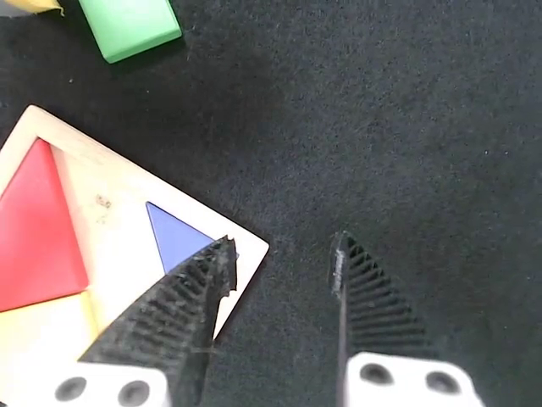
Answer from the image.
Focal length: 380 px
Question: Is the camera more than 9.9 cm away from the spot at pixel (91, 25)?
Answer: yes

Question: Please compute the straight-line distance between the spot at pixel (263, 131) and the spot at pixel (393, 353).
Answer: about 12.1 cm

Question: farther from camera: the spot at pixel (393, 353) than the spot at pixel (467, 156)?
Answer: no

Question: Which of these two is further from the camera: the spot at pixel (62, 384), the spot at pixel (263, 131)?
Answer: the spot at pixel (263, 131)

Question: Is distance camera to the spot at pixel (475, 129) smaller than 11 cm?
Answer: no

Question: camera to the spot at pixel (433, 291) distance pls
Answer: about 19.3 cm

